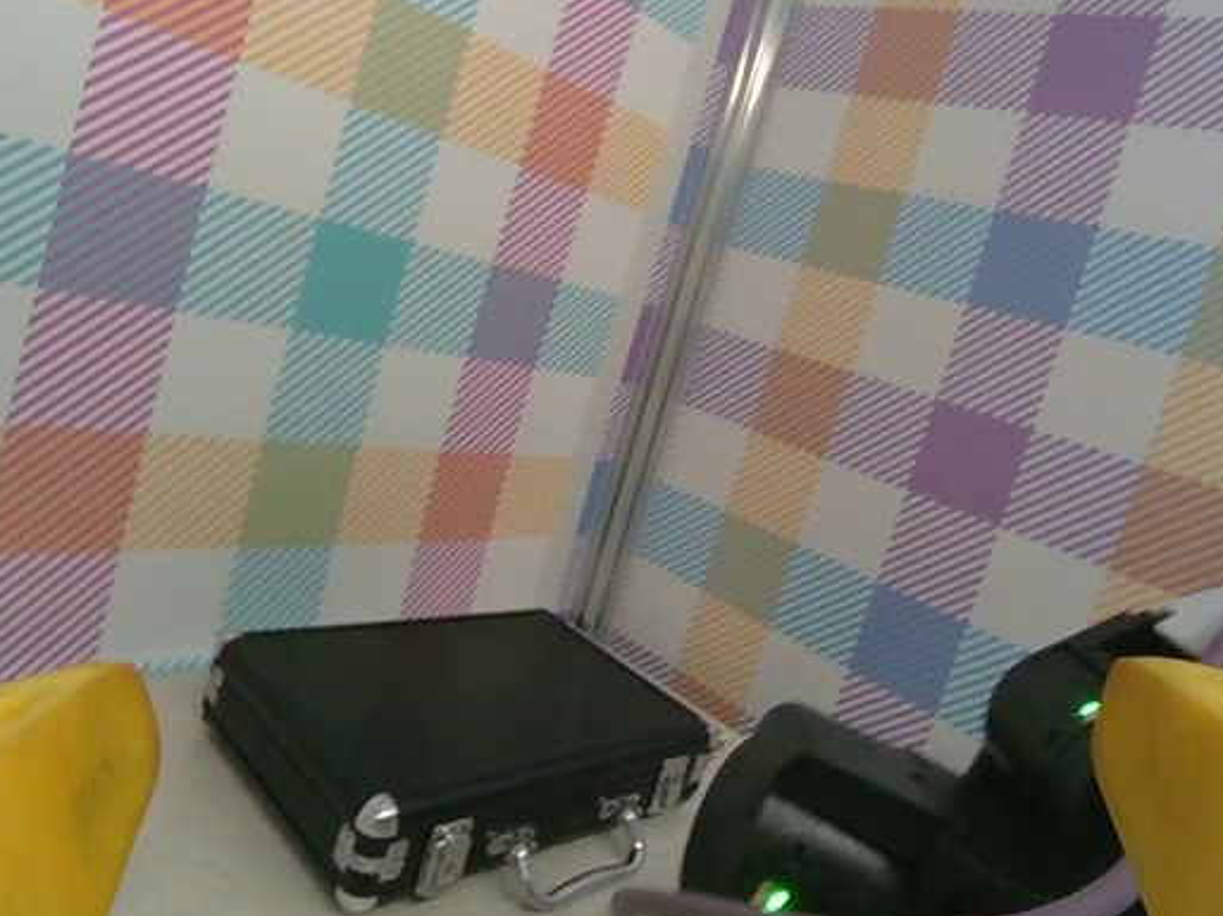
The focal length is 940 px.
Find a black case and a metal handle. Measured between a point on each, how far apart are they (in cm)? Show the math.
Black case: pixel (420, 750), depth ~ 54.2 cm
Metal handle: pixel (516, 857), depth ~ 53.6 cm
Offset in the image plane ~ 8.2 cm
Depth offset = 54.2 - 53.6 = 0.6 cm
Distance = sqrt(offset in the image plane**2 + depth offset**2) = sqrt(8.2**2 + 0.6**2) = 8.2 cm
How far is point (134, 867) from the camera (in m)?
0.48
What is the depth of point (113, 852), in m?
0.09
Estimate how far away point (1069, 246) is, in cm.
78.6
